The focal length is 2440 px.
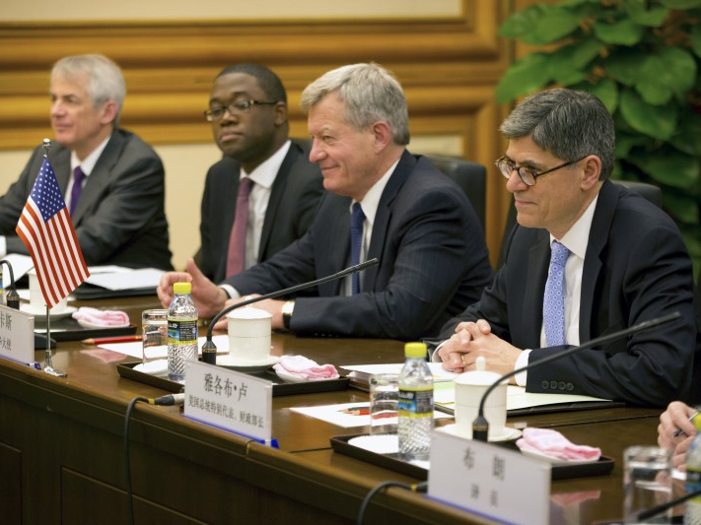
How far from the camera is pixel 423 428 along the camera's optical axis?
13.3 ft

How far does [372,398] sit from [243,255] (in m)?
4.65

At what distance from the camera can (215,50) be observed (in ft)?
39.3

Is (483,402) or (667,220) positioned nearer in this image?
(483,402)

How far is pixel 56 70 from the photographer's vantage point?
1039 centimetres

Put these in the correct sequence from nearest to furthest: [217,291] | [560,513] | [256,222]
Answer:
1. [560,513]
2. [217,291]
3. [256,222]

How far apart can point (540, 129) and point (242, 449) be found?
4.93 ft

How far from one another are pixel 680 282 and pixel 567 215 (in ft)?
1.27

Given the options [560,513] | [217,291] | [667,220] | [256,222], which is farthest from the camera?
[256,222]

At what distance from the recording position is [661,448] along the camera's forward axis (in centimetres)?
384

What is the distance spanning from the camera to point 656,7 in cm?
1081

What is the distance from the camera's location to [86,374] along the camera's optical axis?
5.67 m

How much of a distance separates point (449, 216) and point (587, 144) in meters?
1.62

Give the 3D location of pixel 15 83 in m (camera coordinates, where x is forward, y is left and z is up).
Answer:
(11.42, 1.57, 0.84)

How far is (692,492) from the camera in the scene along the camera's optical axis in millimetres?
3288

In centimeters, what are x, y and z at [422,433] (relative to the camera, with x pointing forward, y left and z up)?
(406, -12, -29)

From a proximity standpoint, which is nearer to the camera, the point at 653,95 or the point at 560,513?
the point at 560,513

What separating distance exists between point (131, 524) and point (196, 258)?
522 cm

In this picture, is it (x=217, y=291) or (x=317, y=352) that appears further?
(x=217, y=291)

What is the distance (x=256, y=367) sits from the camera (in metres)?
5.44

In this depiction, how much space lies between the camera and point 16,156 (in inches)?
456

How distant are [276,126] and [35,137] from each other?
267cm

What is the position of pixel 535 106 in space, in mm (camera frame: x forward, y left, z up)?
(5574, -424, 356)
